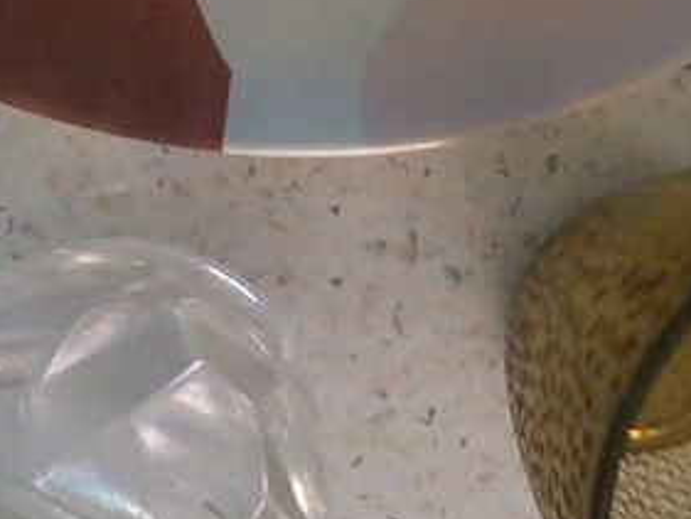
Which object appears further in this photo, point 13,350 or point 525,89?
point 13,350

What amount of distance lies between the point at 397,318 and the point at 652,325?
79 mm

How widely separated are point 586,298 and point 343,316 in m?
0.061

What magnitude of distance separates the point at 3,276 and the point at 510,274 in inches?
3.52

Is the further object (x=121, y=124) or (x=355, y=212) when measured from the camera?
(x=355, y=212)

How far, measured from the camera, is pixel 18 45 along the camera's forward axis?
131 mm

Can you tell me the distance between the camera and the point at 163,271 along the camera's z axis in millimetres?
167

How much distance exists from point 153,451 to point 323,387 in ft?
0.107

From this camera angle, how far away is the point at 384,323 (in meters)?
0.173

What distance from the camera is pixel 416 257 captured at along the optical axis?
0.171 metres

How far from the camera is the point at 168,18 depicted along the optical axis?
136 mm

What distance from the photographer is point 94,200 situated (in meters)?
0.164

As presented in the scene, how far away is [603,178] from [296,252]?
0.056 metres

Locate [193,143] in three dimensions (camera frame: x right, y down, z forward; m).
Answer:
(-0.022, -0.016, 0.137)

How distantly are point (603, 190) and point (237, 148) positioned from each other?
7.1 cm

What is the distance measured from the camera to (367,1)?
0.458 feet

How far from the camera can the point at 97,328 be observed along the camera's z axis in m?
0.167

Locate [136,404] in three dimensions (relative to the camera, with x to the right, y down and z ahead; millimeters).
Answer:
(-37, 26, 169)

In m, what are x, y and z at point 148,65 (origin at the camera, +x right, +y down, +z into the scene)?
(-0.028, -0.028, 0.135)

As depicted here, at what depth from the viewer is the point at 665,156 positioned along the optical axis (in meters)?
0.172

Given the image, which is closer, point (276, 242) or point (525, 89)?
point (525, 89)
